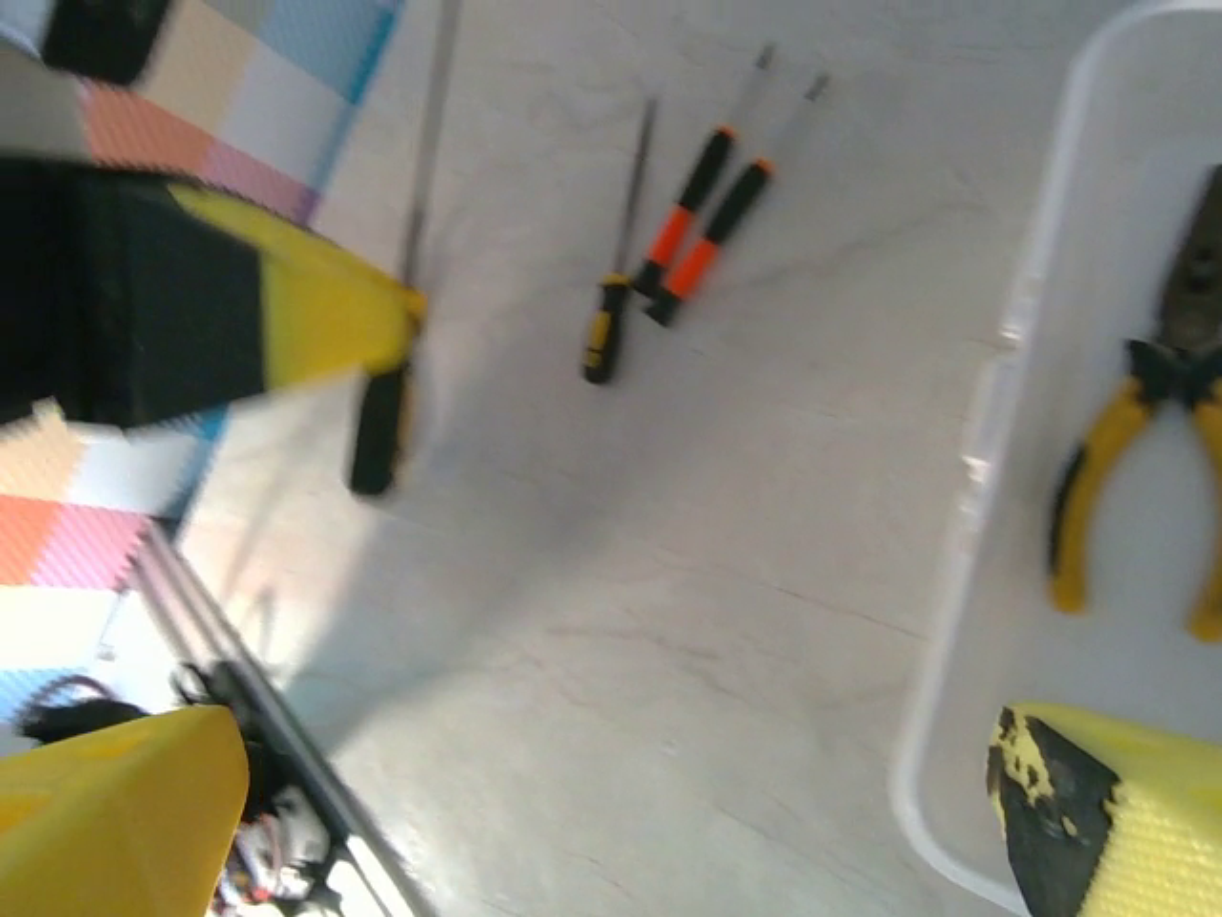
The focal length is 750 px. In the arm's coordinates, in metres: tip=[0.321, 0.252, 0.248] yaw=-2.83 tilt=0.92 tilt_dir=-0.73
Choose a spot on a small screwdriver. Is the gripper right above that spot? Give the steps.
Small screwdriver: pixel (604, 339)
Spot straight below the gripper: (920, 710)
Gap right in the picture ≈ -0.150 m
Gap up in the picture ≈ 0.187 m
Picture right, in the arm's axes = (cos(yaw), sin(yaw)) = (cos(-2.83), sin(-2.83)) = (-0.952, -0.307)
Picture up, in the arm's axes = (-sin(yaw), cos(yaw)) = (0.307, -0.952)
Move = gap right × picture right + gap up × picture up = -0.150 × (-0.952, -0.307) + 0.187 × (0.307, -0.952) = (0.200, -0.132) m
New position = tip + move = (0.321, 0.252) + (0.200, -0.132) = (0.521, 0.120) m
Distance to move = √(0.200² + (-0.132)²) = 0.240 m
Lined up (within 0.02 m)? 0.240 ≥ 0.02, so no
